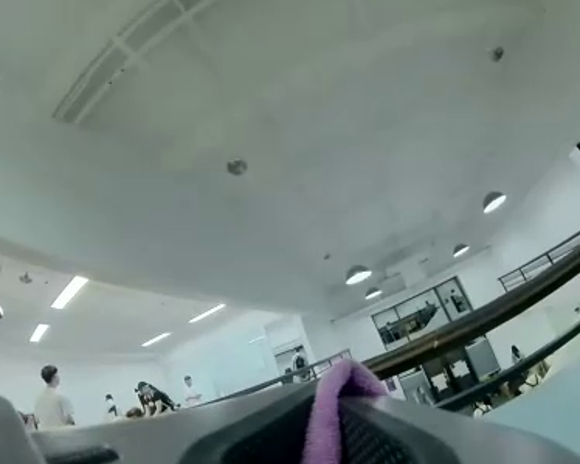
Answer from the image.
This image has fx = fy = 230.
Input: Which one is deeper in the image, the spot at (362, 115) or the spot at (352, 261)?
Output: The spot at (352, 261)
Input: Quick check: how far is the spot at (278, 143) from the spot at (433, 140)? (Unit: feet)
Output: Approximately 7.6 feet
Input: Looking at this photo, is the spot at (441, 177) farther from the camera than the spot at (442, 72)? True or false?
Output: True
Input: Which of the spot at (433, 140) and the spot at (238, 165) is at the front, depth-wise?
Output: The spot at (238, 165)
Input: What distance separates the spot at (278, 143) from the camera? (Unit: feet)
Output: Approximately 9.6 feet
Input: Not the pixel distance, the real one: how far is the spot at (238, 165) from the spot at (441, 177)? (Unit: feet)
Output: Approximately 11.5 feet
